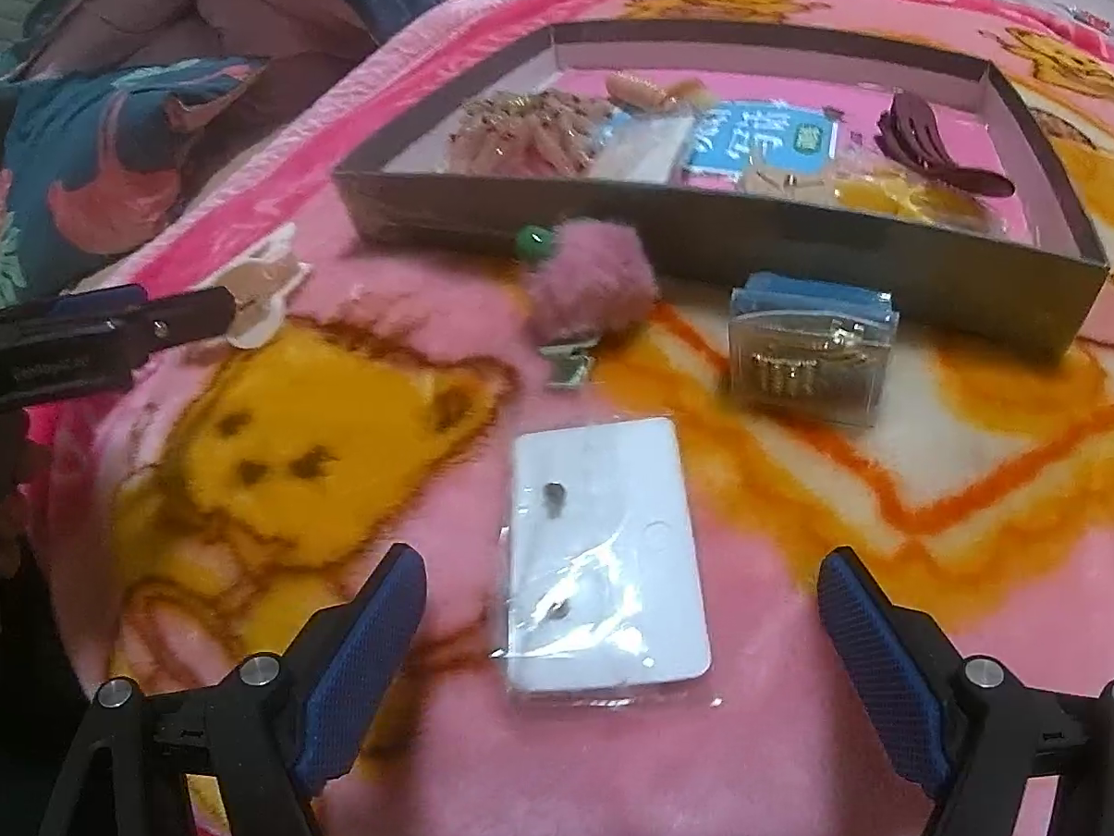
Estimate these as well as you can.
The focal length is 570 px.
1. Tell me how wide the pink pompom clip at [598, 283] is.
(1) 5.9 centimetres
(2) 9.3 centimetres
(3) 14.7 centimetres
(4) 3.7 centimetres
(4)
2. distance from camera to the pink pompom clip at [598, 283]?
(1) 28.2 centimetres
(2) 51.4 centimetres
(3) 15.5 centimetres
(3)
